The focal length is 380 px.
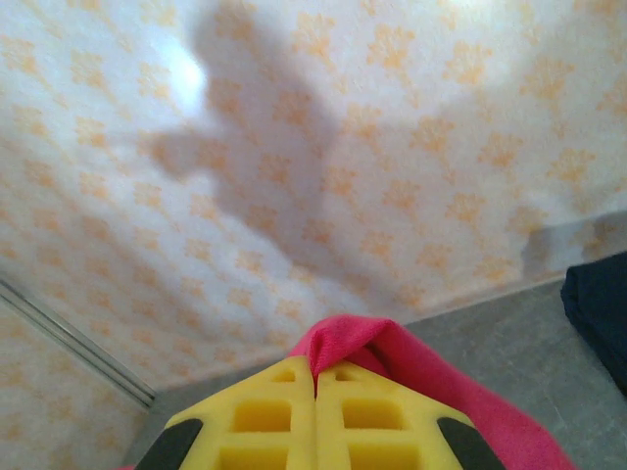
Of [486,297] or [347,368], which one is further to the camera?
[486,297]

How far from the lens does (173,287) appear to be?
0.73 m

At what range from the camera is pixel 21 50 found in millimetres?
506

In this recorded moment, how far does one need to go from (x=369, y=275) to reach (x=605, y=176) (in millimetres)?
359

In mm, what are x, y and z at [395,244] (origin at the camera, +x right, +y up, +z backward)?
(123, -20, -605)

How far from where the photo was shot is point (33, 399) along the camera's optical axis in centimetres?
76.0

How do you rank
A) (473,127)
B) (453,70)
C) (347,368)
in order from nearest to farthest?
(347,368)
(453,70)
(473,127)

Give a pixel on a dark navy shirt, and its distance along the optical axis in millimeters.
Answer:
(600, 304), 436 millimeters

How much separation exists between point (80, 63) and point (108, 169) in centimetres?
15.9

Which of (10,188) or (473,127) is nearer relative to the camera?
(473,127)

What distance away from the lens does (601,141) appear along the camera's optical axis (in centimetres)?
47.7

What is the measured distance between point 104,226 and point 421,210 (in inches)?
21.28

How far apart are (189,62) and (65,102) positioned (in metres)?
0.21

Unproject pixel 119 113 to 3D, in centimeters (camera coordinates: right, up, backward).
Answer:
(-28.3, 17.0, -54.2)

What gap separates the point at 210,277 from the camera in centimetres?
70.6

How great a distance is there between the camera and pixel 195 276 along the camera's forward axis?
71.0cm

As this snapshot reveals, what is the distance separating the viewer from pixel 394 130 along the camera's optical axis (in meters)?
0.51

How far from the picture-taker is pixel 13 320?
2.556 feet
